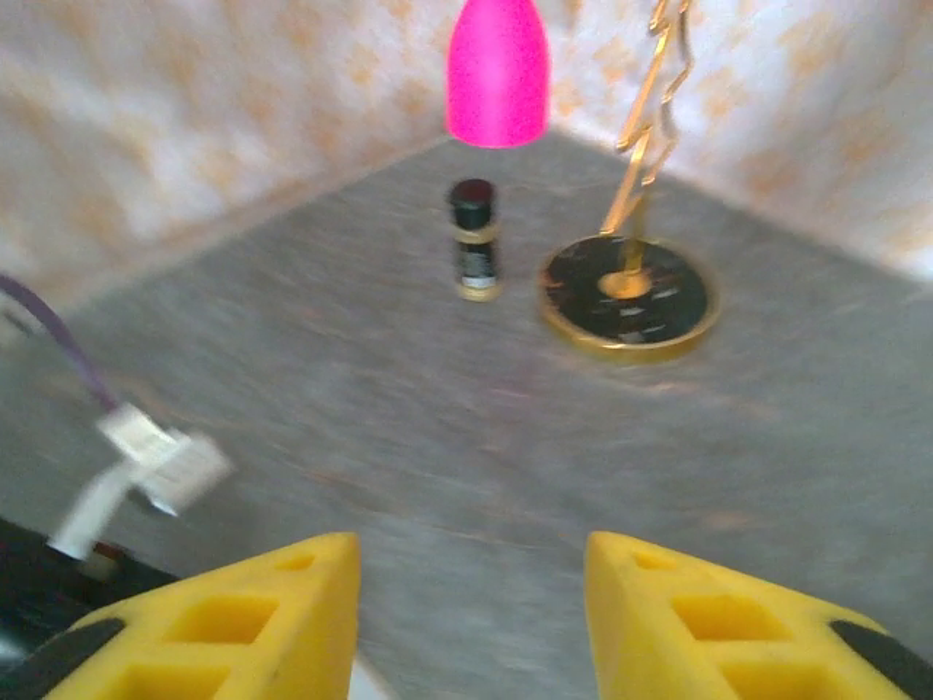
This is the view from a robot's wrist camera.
the small dark bottle @ <471, 241> axial distance ahead of gripper ... 40 cm.
end effector lateral offset to the gold rack @ <627, 296> ... Right 13 cm.
the gold rack @ <627, 296> camera distance ... 49 cm.
